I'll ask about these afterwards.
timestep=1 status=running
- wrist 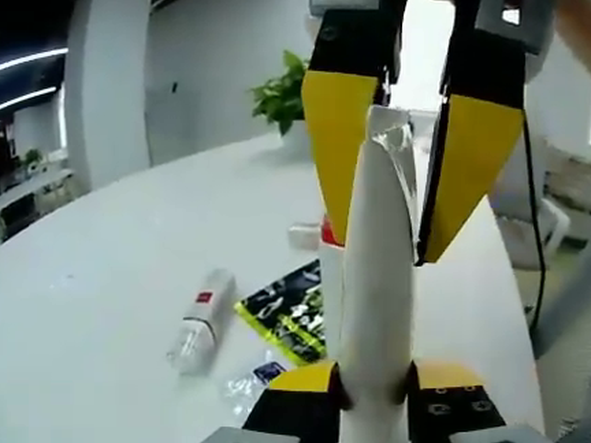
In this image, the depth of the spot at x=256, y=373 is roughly 8.1 in.
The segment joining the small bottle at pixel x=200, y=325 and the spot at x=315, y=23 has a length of 9.0 in.
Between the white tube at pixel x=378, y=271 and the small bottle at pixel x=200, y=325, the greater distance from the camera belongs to the small bottle.
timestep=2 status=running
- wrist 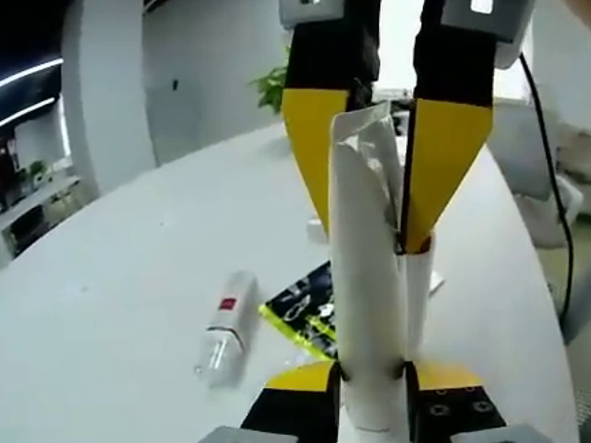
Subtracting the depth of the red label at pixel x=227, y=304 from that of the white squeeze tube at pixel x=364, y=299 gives -6.5 in.
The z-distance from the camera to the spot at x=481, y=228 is 13.7 in.
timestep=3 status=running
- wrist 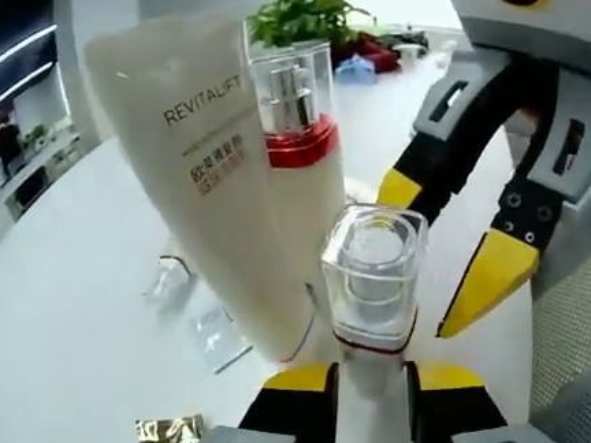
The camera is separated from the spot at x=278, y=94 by 4.3 in.
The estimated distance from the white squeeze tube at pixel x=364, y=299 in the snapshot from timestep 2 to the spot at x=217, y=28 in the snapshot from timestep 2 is 116.7 in.
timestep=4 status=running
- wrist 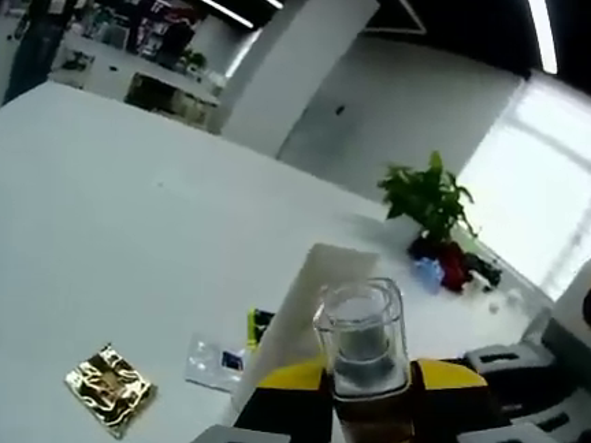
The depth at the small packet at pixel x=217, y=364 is 9.9 in.
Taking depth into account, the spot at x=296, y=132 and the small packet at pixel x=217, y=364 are 132.6 in apart.
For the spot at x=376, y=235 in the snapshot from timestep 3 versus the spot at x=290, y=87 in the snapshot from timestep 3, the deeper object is the spot at x=290, y=87 in the snapshot from timestep 3.
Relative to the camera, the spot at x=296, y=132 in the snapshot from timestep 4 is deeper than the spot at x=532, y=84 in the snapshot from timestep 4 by 68.9 in.
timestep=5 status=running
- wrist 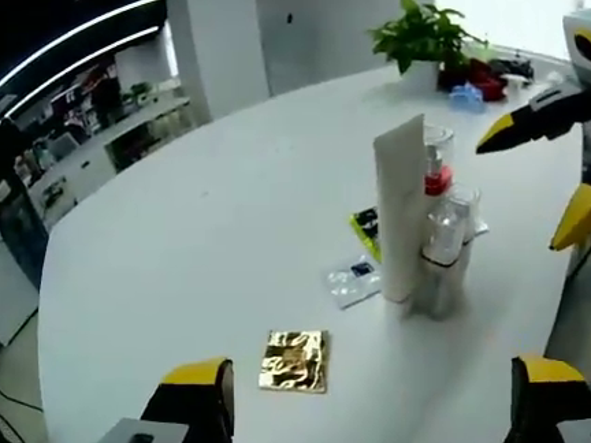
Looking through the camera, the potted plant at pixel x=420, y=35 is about 30.4 in away.
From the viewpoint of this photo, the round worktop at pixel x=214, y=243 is 16.9 in away.
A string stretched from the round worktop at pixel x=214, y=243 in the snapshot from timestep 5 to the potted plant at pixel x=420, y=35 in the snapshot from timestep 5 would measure 35.8 in.
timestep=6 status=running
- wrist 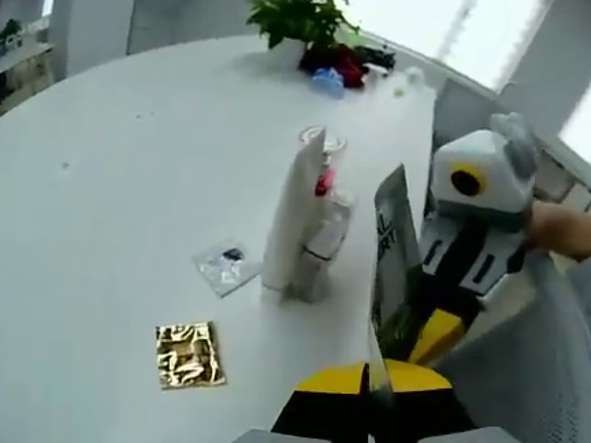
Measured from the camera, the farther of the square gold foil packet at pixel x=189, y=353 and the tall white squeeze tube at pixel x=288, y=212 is the square gold foil packet.
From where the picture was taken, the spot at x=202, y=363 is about 9.4 in away.
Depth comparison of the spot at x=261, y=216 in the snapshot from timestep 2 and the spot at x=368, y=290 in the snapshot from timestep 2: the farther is the spot at x=261, y=216 in the snapshot from timestep 2.
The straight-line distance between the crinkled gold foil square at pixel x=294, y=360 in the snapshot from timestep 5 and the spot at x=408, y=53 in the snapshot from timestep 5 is 37.1 in.
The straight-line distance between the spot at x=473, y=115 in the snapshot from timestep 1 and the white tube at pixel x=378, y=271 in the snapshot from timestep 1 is 1.9 in.
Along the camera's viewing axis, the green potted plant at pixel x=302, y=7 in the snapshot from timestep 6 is 31.5 in out.
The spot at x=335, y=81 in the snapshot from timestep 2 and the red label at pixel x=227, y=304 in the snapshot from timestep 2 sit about 8.7 in from each other.
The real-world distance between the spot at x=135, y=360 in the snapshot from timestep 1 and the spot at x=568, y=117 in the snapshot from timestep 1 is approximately 102.1 in.
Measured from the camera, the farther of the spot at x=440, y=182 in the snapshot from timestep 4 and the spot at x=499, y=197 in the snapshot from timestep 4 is the spot at x=499, y=197 in the snapshot from timestep 4.
